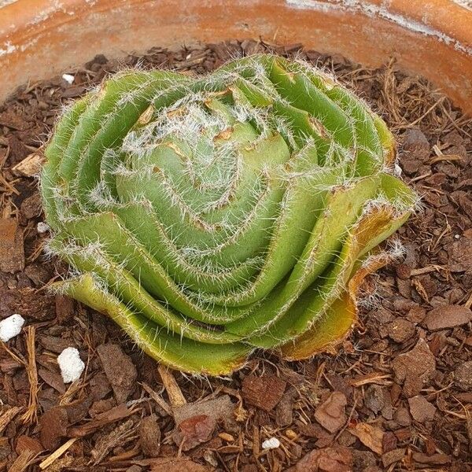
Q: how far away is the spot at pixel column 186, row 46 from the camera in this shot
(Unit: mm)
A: The depth is 354 millimeters.
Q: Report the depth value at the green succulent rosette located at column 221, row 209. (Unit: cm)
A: Around 25 centimeters.
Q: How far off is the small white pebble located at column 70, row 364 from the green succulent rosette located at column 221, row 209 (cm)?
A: It comes to 6 centimeters.
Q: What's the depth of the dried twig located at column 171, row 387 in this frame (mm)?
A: Estimated at 272 millimeters.
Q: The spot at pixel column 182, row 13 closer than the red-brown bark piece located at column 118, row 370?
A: nope
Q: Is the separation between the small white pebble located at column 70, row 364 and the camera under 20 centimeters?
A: nope
